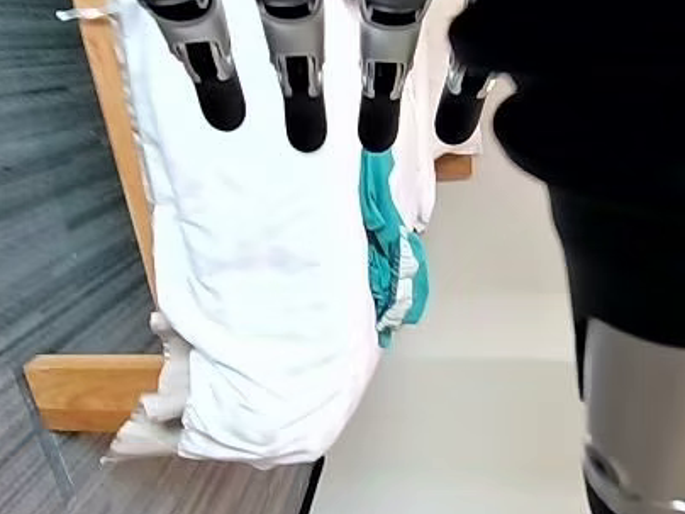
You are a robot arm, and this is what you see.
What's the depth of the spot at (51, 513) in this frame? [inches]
Estimated at 34.8 in.
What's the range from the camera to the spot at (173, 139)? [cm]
I'd say 62.9 cm.
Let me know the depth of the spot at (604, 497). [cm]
About 10.2 cm.
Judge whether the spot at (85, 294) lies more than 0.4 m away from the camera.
yes
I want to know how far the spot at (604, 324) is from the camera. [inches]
It's about 3.1 in away.
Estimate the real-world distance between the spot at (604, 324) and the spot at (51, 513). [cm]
I get 101.5 cm.
